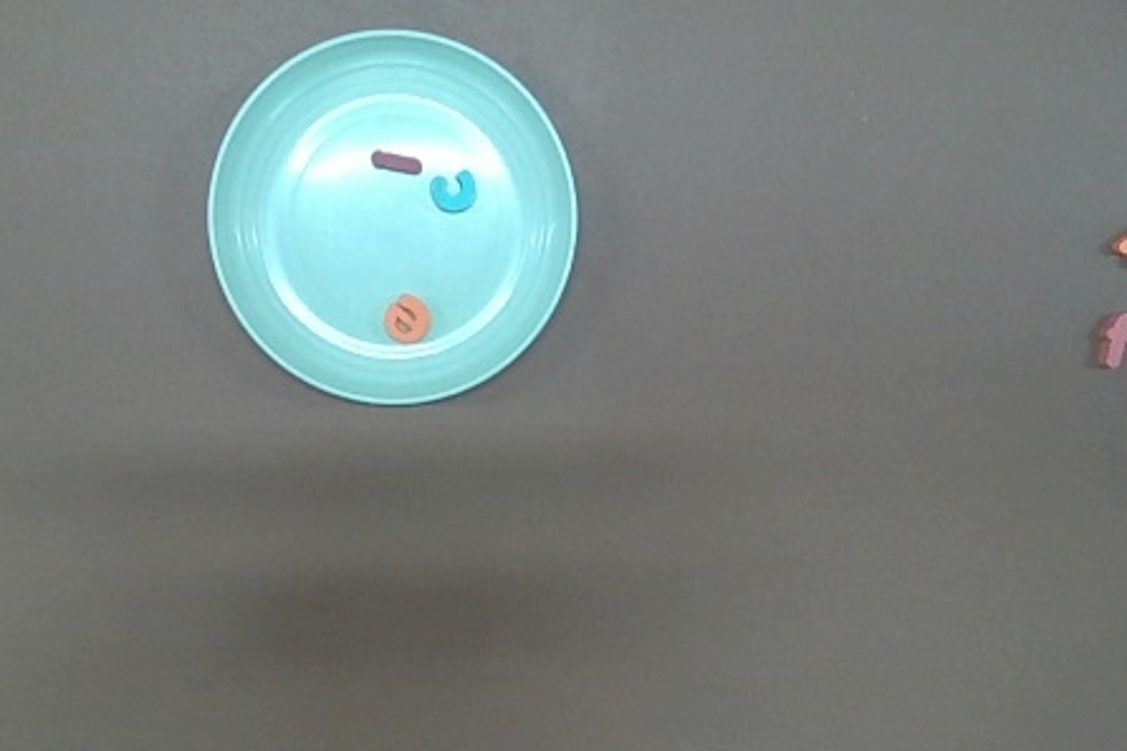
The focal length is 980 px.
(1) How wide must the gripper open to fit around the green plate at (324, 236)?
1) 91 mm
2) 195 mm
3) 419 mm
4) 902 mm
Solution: 2
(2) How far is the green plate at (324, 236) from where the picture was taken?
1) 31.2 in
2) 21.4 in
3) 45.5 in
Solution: 2
